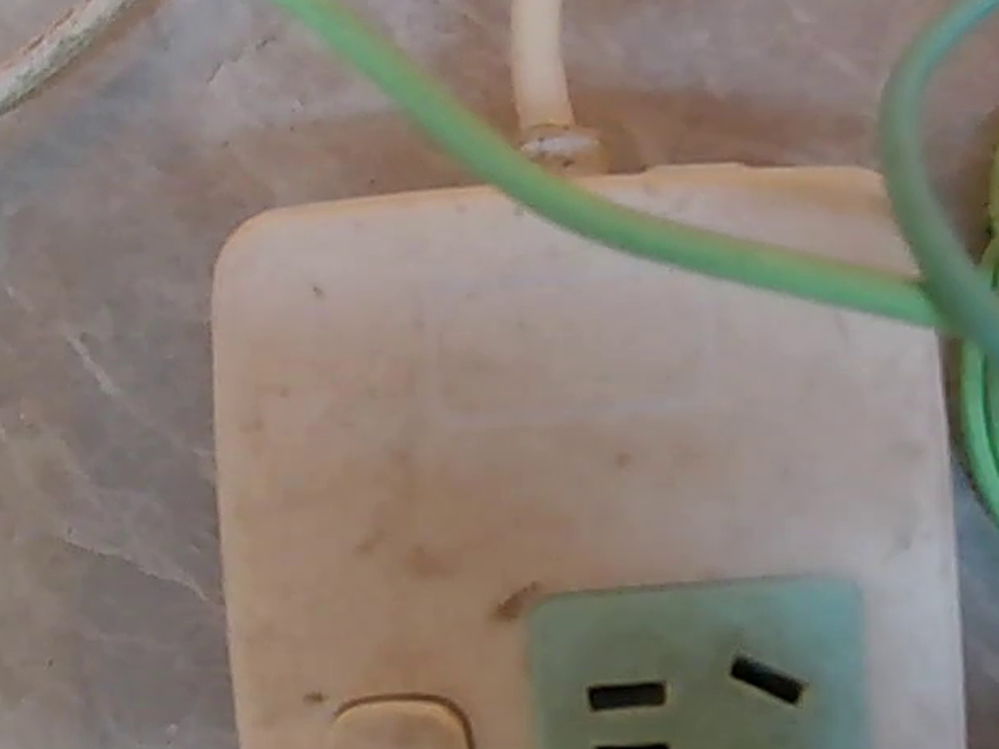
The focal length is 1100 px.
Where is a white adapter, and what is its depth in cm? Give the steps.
Position in the image: (594, 555)
Opposite edges: (230, 623), (956, 601)
Size in pixels = sqrt((956 - 230)^2 + (623 - 601)^2) = 726 px
Actual size: about 7.7 cm
Depth = focal length * actual size / size in pixels = 1100 * 7.7 / 726 = 11.7 cm
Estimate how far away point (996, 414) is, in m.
0.134
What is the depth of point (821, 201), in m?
0.115
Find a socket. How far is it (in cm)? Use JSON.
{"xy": [701, 717], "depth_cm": 10.9}
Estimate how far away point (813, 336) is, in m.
0.113
